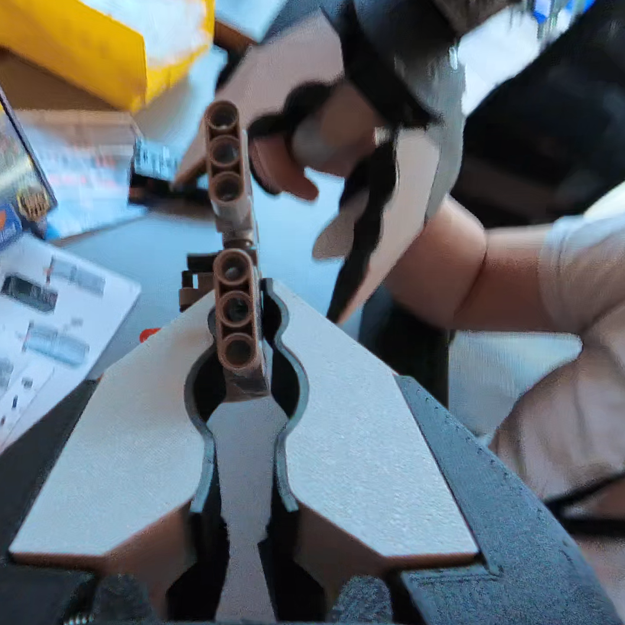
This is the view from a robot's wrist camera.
Pixel (94, 267) appears at a camera distance of 40.4 cm.
The distance from pixel (94, 267) to pixel (233, 215) is 35.2 cm.
The scene depth at pixel (233, 215) is 10.1 cm.
